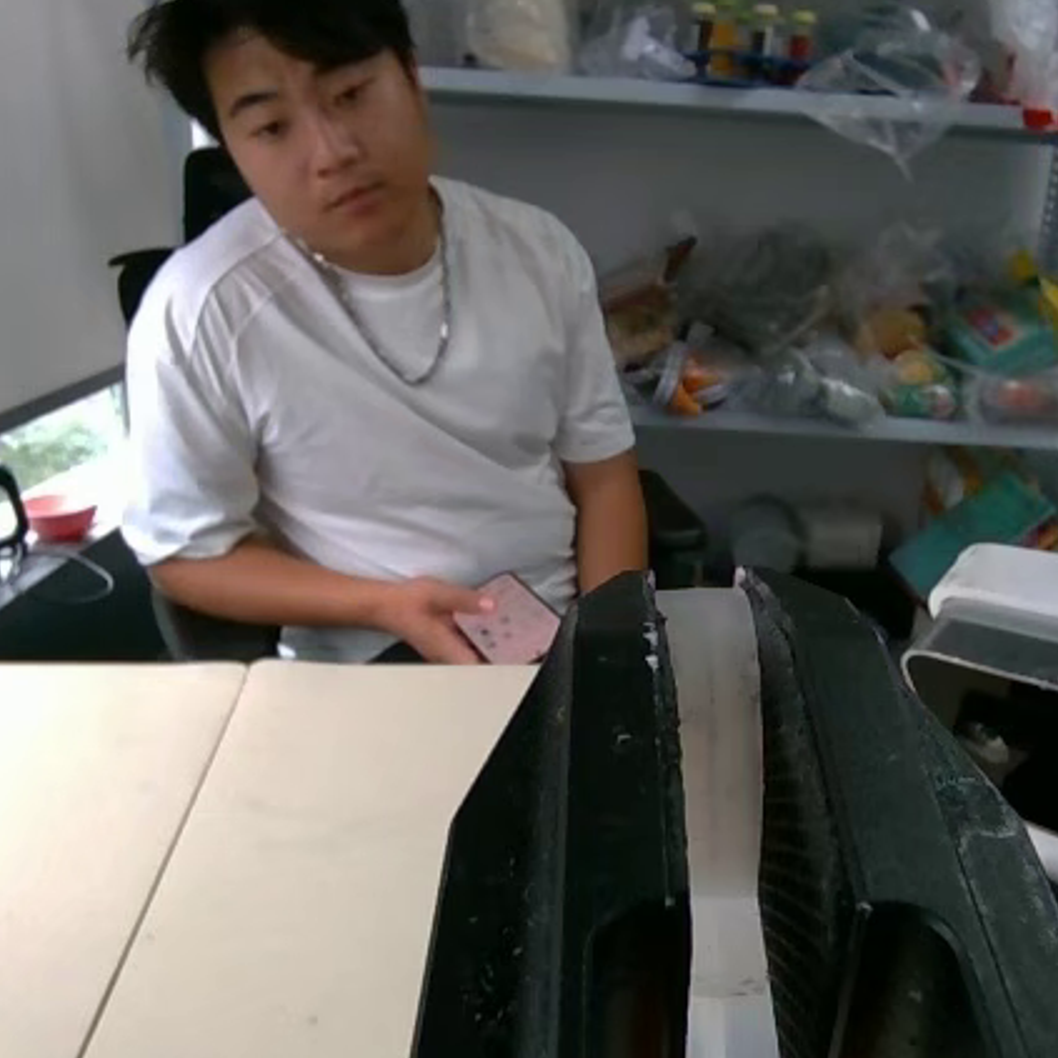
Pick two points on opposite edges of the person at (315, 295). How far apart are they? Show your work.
Physical size ≈ 40.3 cm
Opposite edges: (146, 295), (596, 295)
Size in the image = 596 - 146 = 450 px
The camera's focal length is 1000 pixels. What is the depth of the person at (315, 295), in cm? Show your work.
Distance = focal length · physical size / size in the image = 1000 · 40.3 / 450 = 89.6 cm
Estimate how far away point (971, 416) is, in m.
1.591
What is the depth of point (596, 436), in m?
1.027
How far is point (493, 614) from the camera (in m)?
0.906
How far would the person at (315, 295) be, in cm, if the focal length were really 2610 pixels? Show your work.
Distance = focal length · physical size / size in the image = 2610 · 40.3 / 450 = 233.7 cm
